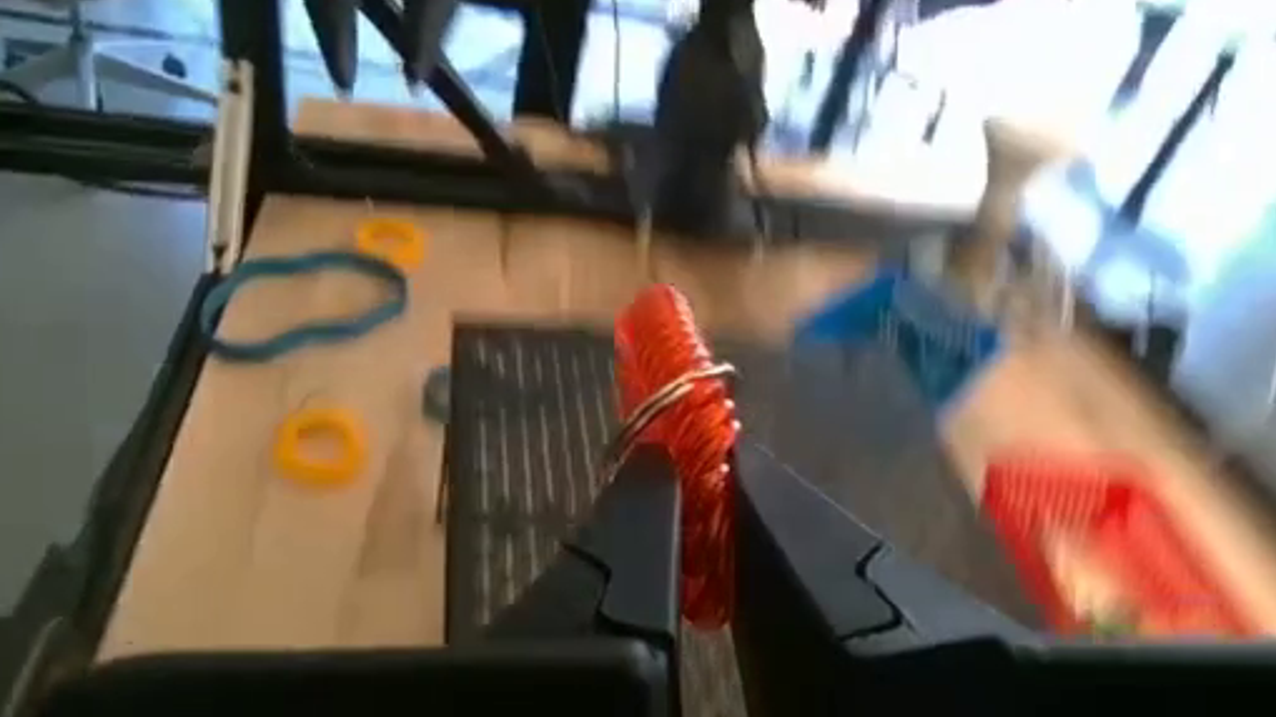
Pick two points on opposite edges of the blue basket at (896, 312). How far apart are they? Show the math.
True size ≈ 11.7 cm
Edge pixels: (835, 300), (981, 368)
Size in the image = √((981 − 835)² + (368 − 300)²) = 161 px
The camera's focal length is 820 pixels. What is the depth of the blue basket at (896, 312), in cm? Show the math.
Distance = focal length × true size ÷ size in the image = 820 × 11.7 ÷ 161 = 59.6 cm
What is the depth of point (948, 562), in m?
0.313
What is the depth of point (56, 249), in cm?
179.9
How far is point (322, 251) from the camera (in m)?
0.595
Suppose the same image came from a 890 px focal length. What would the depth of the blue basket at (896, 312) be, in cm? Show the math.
Distance = focal length × true size ÷ size in the image = 890 × 11.7 ÷ 161 = 64.7 cm
